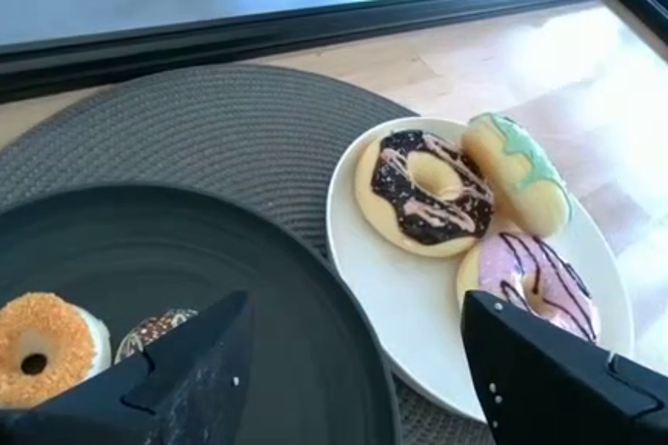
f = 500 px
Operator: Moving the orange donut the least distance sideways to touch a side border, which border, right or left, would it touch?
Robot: left
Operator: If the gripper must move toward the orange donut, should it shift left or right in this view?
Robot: left
